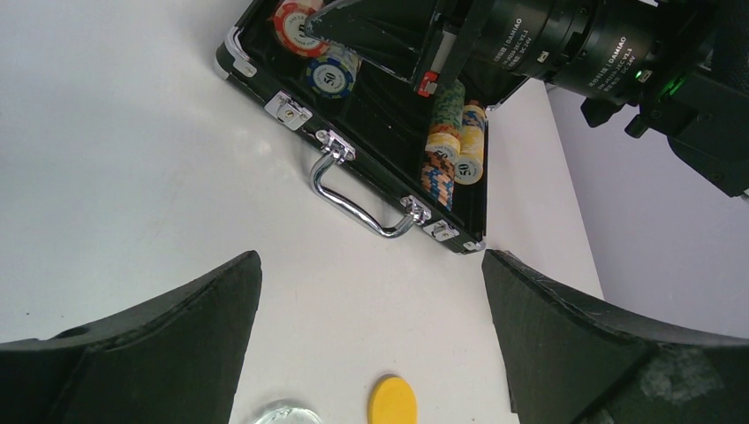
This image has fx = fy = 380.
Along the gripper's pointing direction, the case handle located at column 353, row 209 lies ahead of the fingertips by 12.3 cm.
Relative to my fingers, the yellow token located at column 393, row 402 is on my right.
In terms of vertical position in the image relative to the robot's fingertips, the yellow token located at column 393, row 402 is further down.
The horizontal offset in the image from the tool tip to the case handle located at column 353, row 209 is 1.7 cm to the left.
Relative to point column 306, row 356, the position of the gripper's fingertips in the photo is higher.
